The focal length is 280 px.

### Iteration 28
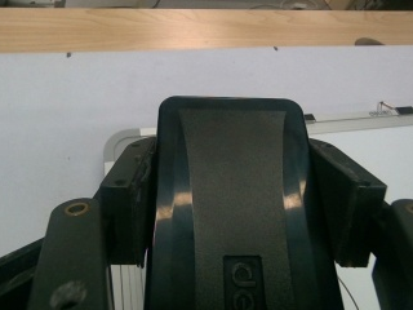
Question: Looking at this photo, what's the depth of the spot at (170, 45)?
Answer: Approx. 11.7 in.


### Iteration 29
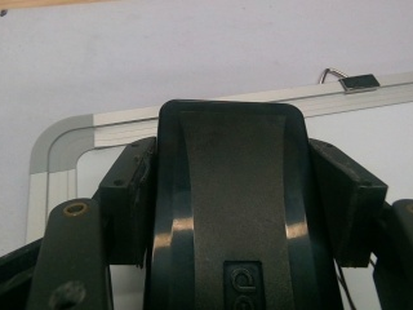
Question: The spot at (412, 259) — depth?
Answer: Approx. 2.1 in.

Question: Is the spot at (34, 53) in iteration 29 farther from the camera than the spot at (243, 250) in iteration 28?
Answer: Yes.

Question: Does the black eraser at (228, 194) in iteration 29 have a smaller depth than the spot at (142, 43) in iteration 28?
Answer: Yes.

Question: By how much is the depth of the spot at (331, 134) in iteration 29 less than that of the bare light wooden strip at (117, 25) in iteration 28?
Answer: 6.8 in.

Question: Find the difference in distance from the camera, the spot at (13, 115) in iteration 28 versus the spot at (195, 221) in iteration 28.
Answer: Approx. 5.1 in.

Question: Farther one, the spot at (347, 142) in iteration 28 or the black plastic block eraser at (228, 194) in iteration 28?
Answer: The spot at (347, 142) in iteration 28.

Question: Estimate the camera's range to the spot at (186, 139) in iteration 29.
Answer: Approx. 3.4 in.

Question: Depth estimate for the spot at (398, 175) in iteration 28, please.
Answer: Approx. 8.7 in.

